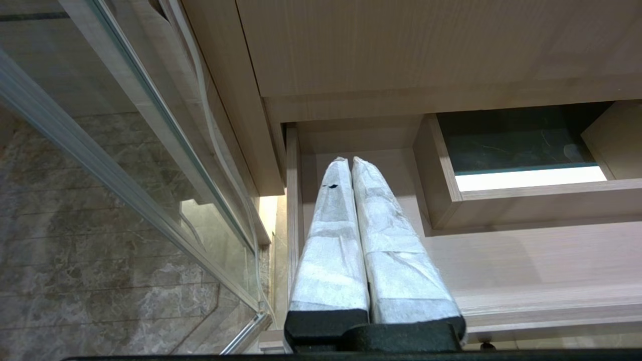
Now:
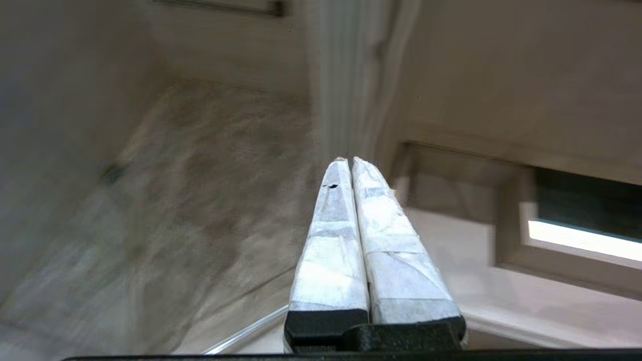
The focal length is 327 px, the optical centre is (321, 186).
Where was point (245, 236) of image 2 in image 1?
[144, 290]
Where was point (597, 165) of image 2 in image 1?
[505, 90]
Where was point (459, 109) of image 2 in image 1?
[322, 60]
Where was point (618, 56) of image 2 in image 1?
out of view
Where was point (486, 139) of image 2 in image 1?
[372, 92]
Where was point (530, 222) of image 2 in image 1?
[453, 178]
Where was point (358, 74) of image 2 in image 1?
[150, 40]
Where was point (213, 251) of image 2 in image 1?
[106, 323]
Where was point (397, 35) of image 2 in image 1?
out of view
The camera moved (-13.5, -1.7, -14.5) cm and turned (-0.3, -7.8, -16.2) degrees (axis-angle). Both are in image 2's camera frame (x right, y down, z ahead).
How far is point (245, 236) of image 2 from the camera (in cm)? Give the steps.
Match in image 1: (144, 290)
Lens distortion: small
Without the rotation = (144, 290) rotated by (0.3, 7.8, 16.2) degrees = (178, 238)
Disparity in x = 178 − 245 = -67 px
Pixels from centre = 178 − 321 = -143 px
Depth = (focal length × move right − pixels from centre × move ahead) ÷ disparity = (327 × (-13.5) − (-143) × (-14.5)) ÷ (-67) = (-4414.5 − 2073.5) ÷ (-67) = -6488 ÷ (-67) = 96.8 cm
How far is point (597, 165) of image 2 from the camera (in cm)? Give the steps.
Match in image 1: (505, 90)
Lens distortion: small
Without the rotation = (505, 90) rotated by (0.3, 7.8, 16.2) degrees = (591, 146)
Disparity in y = 146 − 165 = -19 px
Pixels from centre = 146 − 186 = -40 px
Depth = (focal length × move down − pixels from centre × move ahead) ÷ disparity = (327 × (-1.7) − (-40) × (-14.5)) ÷ (-19) = (-555.9 − 580) ÷ (-19) = -1135.9 ÷ (-19) = 59.8 cm
